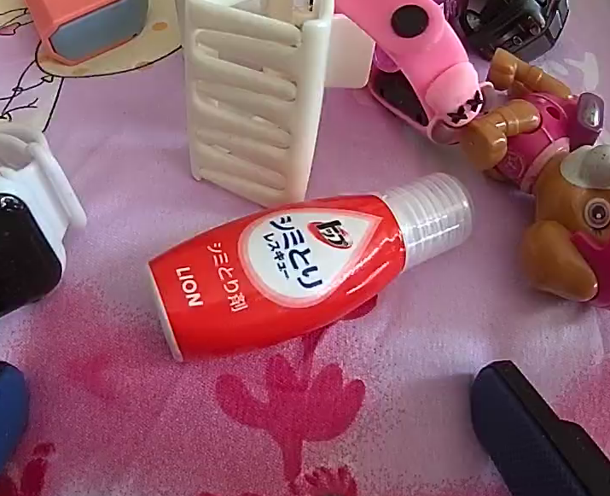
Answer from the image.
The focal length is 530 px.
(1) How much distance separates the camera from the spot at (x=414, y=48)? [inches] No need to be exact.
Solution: Maybe 4 inches.
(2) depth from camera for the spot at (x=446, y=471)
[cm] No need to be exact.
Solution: Close to 10 centimetres.
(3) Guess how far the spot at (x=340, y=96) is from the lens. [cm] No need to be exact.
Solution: The camera is 16 centimetres from the spot at (x=340, y=96).
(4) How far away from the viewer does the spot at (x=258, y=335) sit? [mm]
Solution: Roughly 101 millimetres.
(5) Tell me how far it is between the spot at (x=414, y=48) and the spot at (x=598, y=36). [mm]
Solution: Close to 149 millimetres.
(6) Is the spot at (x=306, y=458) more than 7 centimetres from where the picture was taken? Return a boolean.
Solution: True
